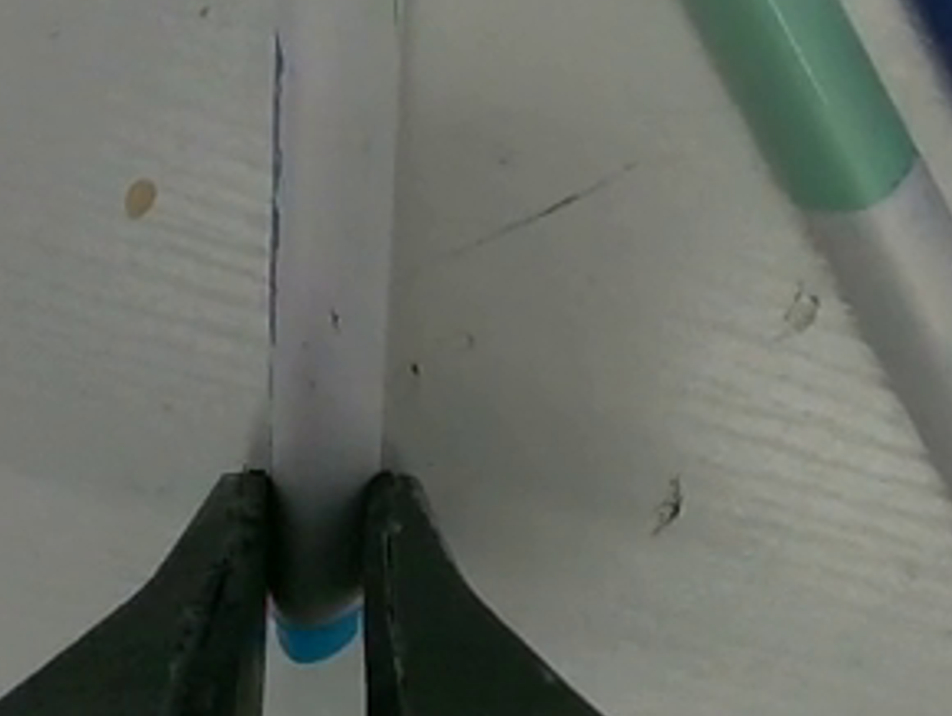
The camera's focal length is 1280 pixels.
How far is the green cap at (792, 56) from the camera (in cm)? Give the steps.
True size ≈ 1.2 cm
Edge pixels: (731, 88), (851, 26)
Size in pixels = √((851 - 731)² + (88 - 26)²) = 135 px
Distance = focal length × true size / size in pixels = 1280 × 1.2 / 135 = 11.4 cm
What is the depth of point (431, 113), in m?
0.133
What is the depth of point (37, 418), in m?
0.153
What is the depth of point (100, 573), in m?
0.159
